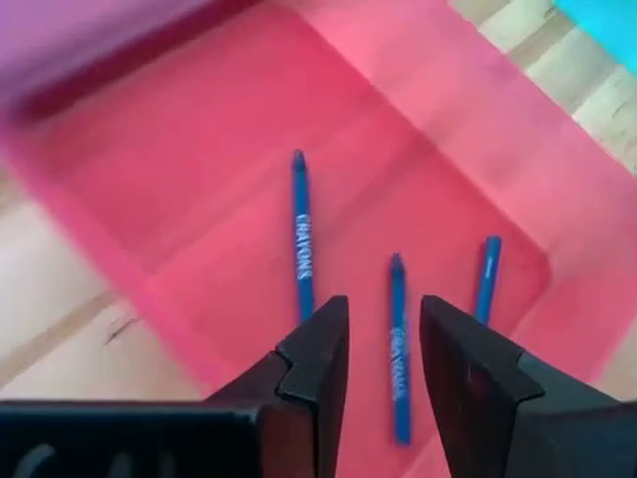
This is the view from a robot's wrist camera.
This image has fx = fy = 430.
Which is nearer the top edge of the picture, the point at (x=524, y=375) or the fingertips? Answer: The fingertips are closer to the top edge than the point at (x=524, y=375).
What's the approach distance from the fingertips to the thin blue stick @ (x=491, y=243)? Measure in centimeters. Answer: 12.3 centimeters forward.
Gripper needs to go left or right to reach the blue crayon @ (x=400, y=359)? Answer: I'm going with right.
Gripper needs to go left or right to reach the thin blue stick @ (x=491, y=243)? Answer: That's right.
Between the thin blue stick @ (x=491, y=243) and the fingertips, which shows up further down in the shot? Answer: In the shot, the fingertips appear further down.
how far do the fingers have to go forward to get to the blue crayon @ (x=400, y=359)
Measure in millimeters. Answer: Close to 79 millimeters.
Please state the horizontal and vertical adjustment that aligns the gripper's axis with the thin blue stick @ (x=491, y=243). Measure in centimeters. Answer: Move the gripper 6.5 centimeters right and 2.5 centimeters down.
